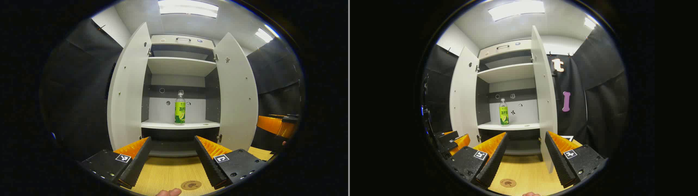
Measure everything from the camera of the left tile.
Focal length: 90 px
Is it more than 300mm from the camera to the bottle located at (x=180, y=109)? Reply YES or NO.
YES
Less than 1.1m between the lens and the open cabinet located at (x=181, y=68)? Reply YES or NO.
YES
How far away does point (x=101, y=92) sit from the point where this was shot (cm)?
around 69.9cm
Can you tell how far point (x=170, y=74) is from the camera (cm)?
around 72.0cm
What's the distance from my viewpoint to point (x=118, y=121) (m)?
around 0.189m
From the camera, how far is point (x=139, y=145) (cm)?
around 11.1cm
